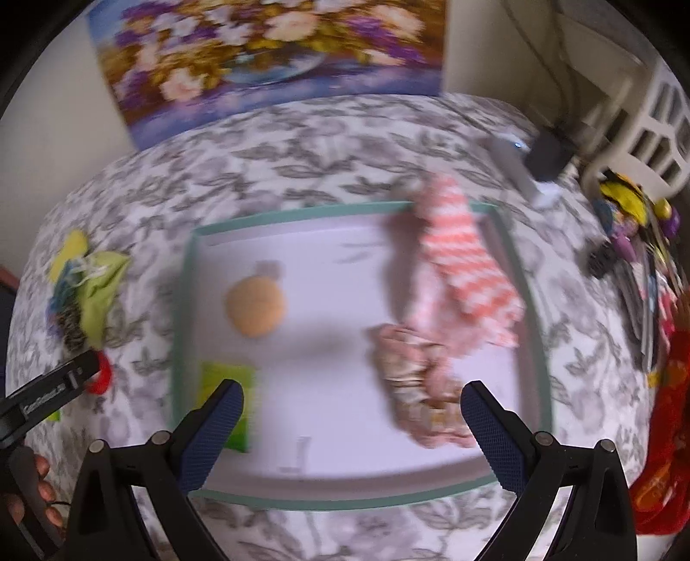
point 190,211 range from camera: 26.2 centimetres
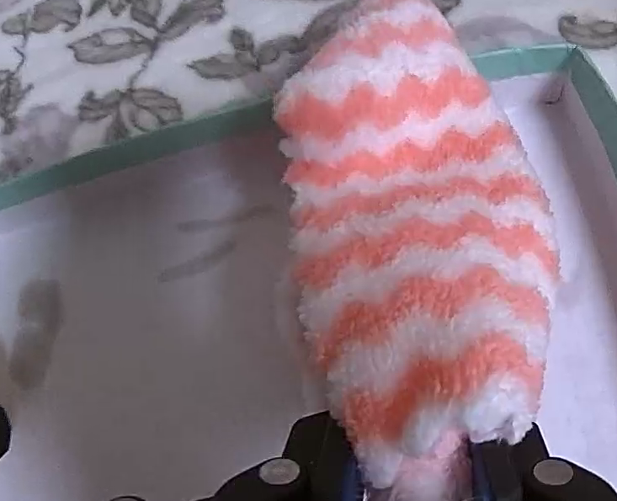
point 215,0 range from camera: 22.6 centimetres
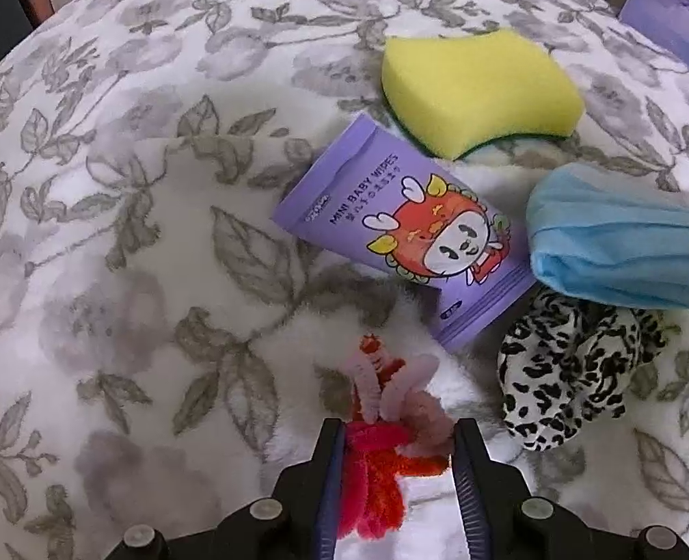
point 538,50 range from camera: 19.7 centimetres
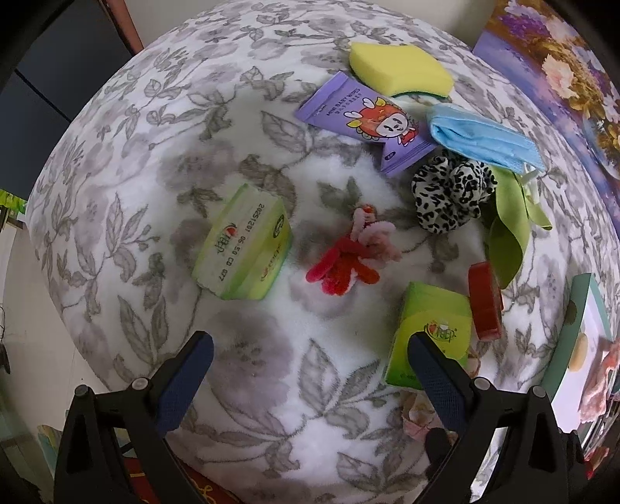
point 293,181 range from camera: 16.2 centimetres
